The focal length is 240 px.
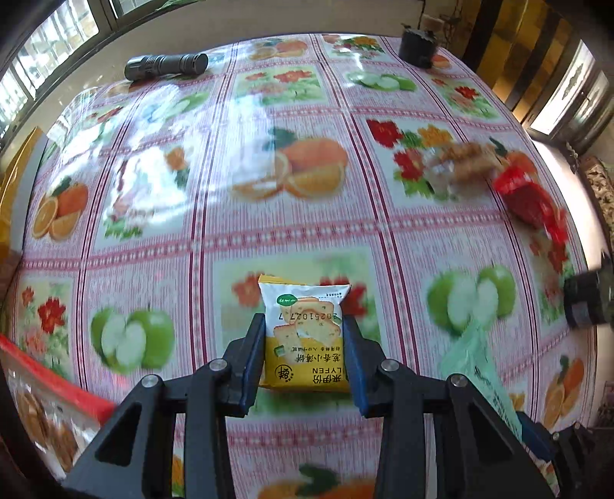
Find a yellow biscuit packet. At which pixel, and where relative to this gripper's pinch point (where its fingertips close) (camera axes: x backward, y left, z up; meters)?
(305,338), offset (0.022, -0.001, -0.002)

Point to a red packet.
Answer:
[530,196]

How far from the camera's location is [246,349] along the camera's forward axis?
0.292 feet

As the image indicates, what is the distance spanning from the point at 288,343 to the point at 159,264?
9.8cm

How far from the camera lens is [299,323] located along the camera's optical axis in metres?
0.111

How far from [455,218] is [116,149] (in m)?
0.314

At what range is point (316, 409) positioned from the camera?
4.21 inches

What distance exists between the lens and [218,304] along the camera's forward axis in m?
0.126

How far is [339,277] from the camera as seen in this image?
0.130 meters

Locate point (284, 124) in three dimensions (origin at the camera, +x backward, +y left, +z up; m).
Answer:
(-0.171, 0.016, 0.111)

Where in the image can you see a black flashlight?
(165, 65)

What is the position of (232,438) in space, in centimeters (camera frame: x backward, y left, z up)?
(-10.1, 4.0, -10.1)

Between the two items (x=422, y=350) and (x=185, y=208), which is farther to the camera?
(x=185, y=208)

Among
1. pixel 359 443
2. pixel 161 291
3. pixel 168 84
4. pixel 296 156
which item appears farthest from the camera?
pixel 168 84

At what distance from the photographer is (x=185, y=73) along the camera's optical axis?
0.696ft

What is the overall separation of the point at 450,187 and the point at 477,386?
5.63 inches

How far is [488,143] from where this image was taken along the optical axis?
0.555 feet

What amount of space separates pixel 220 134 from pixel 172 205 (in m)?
0.074

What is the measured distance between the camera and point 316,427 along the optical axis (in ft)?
0.340

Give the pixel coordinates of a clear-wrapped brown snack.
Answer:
(464,161)

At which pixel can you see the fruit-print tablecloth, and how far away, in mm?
(269, 238), 138 mm

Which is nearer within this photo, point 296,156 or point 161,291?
point 161,291

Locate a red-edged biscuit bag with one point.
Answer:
(46, 399)
